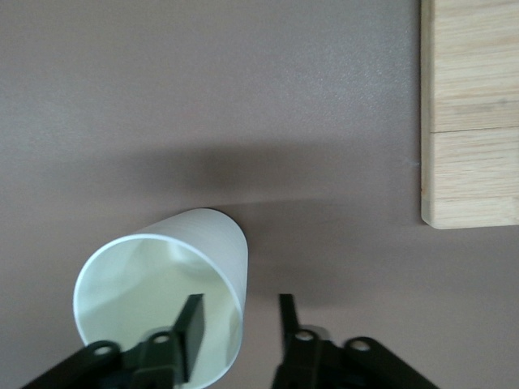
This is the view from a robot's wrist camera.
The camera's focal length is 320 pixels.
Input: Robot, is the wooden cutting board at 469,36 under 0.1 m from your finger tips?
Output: No.
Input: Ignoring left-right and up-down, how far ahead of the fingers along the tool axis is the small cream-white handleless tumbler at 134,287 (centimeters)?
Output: 1.6
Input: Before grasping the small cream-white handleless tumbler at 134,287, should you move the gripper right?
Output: No.
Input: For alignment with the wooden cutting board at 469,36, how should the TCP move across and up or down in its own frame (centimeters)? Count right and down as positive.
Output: (11.6, -14.0)
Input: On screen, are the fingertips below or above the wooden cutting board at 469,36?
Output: Below.
